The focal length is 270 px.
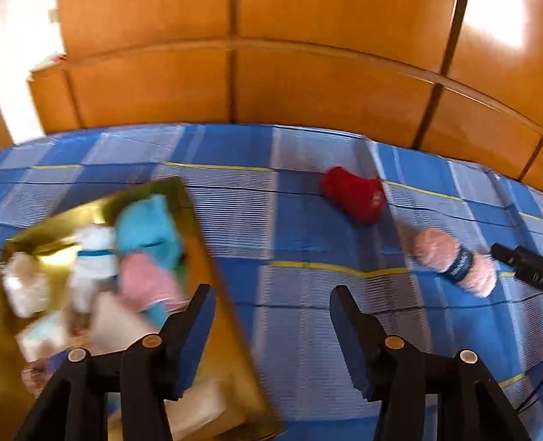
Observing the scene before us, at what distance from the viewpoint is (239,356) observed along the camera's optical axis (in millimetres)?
201

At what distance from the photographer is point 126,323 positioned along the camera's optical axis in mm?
172

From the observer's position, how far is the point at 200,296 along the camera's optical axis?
0.102m

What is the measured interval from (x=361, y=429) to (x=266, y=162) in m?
0.356

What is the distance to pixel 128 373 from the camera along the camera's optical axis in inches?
2.25

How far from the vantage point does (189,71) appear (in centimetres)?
40.6

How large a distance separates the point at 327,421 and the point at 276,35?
1.652 feet

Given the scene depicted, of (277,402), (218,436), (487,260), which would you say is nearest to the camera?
(218,436)

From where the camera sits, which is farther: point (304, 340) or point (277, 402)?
point (304, 340)

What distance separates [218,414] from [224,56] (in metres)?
0.482

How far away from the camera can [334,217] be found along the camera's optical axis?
0.320 meters

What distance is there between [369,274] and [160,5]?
0.515 metres

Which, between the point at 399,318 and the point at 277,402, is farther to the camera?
the point at 399,318

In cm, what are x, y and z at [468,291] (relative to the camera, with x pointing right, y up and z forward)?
(24.4, -8.8, 25.3)

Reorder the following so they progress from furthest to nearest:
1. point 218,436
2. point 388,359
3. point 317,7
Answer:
point 317,7 > point 218,436 > point 388,359

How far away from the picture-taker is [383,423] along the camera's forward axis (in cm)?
4.4

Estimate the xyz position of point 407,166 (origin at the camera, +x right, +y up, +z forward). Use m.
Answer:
(0.231, 0.092, 0.403)

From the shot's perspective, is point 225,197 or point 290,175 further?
point 290,175

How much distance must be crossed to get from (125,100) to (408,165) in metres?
0.561

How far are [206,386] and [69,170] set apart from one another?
17.62 inches

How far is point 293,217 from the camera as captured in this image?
316 millimetres

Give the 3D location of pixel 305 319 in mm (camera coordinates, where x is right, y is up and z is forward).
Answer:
(31, -91, 232)

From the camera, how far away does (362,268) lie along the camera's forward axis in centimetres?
27.6
